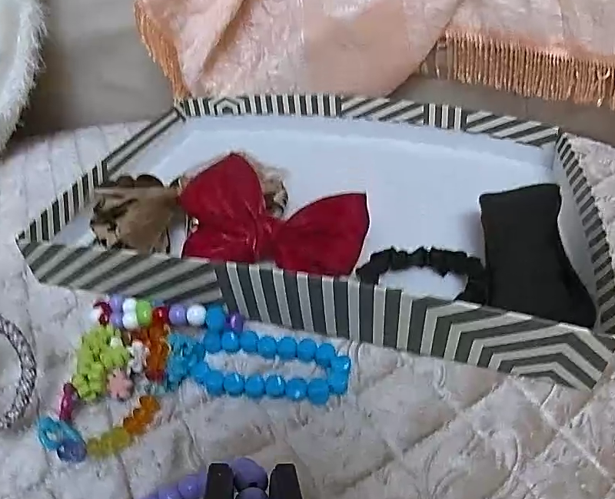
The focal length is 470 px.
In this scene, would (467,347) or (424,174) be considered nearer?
(467,347)

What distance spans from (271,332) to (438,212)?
141 millimetres

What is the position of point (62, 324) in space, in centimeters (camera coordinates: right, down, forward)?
(-14.0, 3.9, 24.4)

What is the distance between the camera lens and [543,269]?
0.692 ft

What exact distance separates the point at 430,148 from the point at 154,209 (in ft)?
0.736

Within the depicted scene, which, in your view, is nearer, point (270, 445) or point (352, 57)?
point (270, 445)

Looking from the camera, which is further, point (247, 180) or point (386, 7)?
point (386, 7)

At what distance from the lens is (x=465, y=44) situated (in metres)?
0.408

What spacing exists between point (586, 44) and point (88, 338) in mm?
470

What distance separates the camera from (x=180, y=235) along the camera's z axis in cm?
29.1

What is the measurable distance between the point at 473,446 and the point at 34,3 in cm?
63.6

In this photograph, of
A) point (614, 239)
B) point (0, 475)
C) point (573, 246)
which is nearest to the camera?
point (0, 475)

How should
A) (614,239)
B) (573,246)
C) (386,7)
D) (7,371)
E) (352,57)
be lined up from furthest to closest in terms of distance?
(352,57) → (386,7) → (614,239) → (573,246) → (7,371)

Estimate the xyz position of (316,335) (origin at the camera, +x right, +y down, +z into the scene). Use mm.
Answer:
(4, 40, 221)

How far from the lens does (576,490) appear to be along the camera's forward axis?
0.481 ft

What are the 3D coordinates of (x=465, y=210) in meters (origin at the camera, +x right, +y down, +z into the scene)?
(0.103, -0.029, 0.299)

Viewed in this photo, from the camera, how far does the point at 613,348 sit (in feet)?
0.539

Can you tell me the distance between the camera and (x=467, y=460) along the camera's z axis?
0.163 metres

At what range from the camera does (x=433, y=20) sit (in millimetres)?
393

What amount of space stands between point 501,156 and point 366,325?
0.232 meters

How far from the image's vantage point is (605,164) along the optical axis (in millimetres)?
368

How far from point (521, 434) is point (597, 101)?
371 mm

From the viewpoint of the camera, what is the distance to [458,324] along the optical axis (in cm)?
18.7
